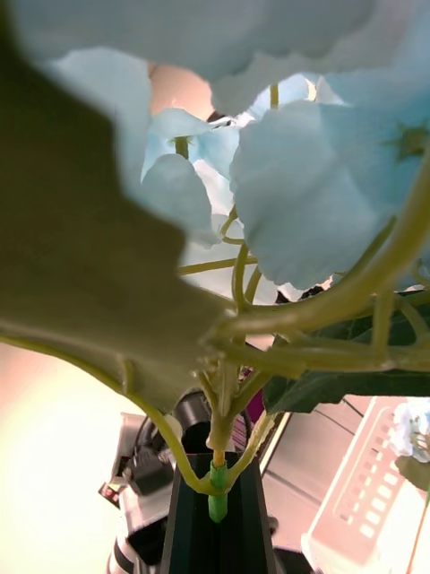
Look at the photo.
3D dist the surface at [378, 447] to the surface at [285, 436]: 61.7 inches
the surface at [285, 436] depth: 82.6 inches
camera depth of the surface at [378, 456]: 25.5 inches
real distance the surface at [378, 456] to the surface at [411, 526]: 4.6 inches
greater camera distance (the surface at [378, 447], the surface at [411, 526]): the surface at [378, 447]
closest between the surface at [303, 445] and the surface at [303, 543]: the surface at [303, 543]
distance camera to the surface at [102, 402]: 85.1 inches
